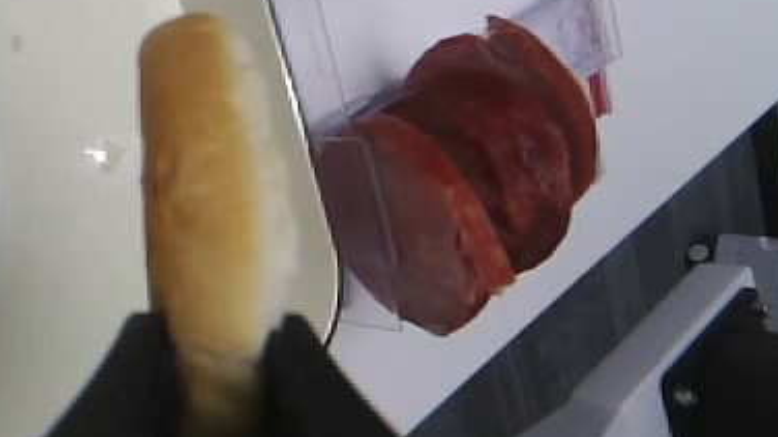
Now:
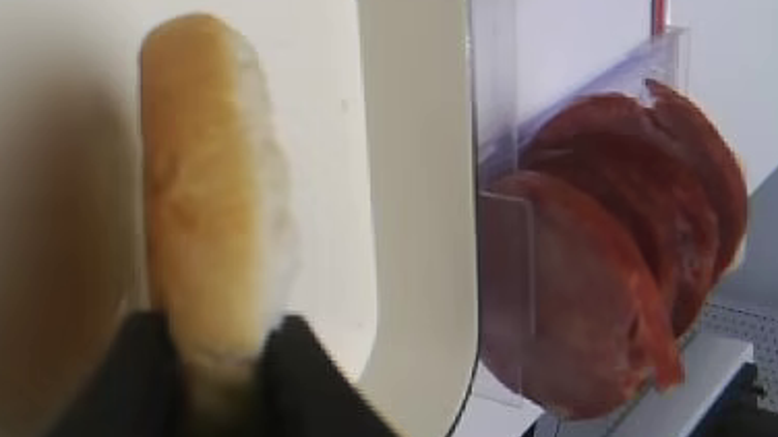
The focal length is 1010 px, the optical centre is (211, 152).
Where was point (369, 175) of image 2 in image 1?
hidden
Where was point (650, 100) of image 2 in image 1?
[488, 33]
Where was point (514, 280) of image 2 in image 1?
[369, 212]
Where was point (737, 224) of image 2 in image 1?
[579, 133]
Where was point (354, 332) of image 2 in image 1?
hidden
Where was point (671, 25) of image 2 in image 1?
out of view
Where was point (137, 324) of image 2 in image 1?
on the gripper
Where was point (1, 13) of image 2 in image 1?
out of view
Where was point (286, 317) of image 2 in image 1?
on the gripper
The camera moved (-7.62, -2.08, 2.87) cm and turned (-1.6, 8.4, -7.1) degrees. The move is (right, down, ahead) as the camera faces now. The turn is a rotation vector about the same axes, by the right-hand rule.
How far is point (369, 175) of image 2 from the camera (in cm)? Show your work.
Match in image 1: hidden, so can't triangulate
Estimated depth ≈ 25.0 cm
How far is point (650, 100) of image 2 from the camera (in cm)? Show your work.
Match in image 1: (488, 33)
Lens distortion: small
Without the rotation = (488, 33) rotated by (1.6, -8.4, 7.1) degrees = (349, 34)
Shift in x = 349 − 650 = -301 px
Pixels from centre = 349 − 211 = 138 px
Depth = (focal length × move right − pixels from centre × move ahead) ÷ shift = (1010 × (-7.62) − 138 × 2.87) ÷ (-301) = (-7696.2 − 396.06) ÷ (-301) = -8092.26 ÷ (-301) = 26.9 cm
